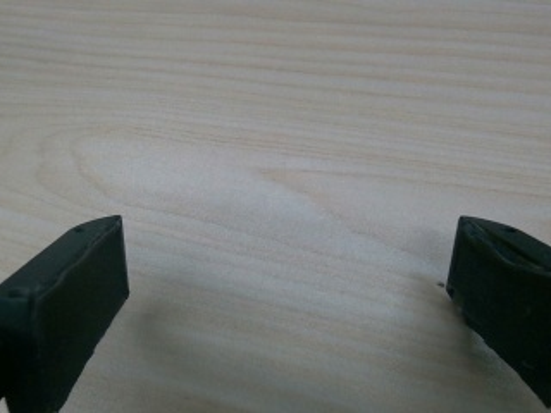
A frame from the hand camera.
Could you tell me how far apart the spot at (111, 291) and the spot at (197, 131) really are? (Unit: cm)
Answer:
7.5 cm
At what distance from the camera does the spot at (550, 126) appear? (Unit: cm)
Answer:
13.6 cm
From the camera, how far is the spot at (111, 291)? (Unit: cm)
Answer:
7.8 cm
Is the distance from the camera to the spot at (462, 92) smaller than the distance from the camera to the spot at (160, 346)? Write 1 for yes and 0 for no.
Answer:
0
Please identify which of the spot at (383, 293) and the spot at (95, 28) is nearest the camera.
Answer:
the spot at (383, 293)
The spot at (197, 131) — depth? (Unit: cm)
Answer:
13.6 cm
